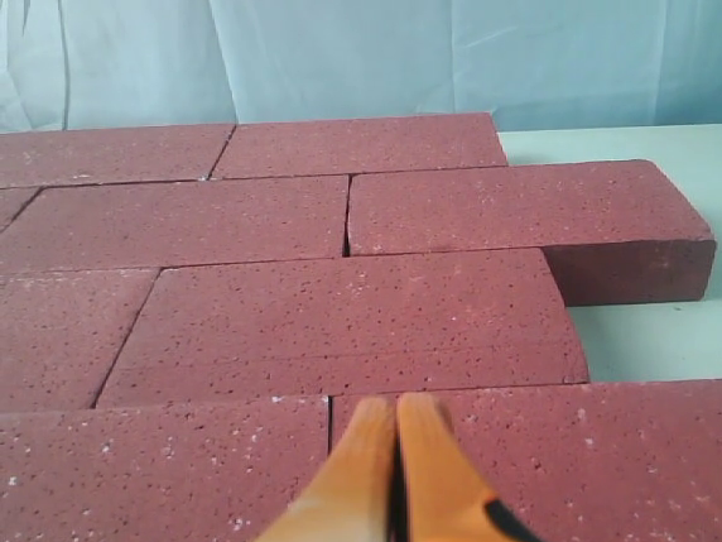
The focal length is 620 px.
Only counting the approach direction, the brick at pixel 593,469 is forward of the fingertip plane by 11.0 cm.
The lateral shift required before the jaws line up with the brick at pixel 593,469 is 8.0 cm to the right.
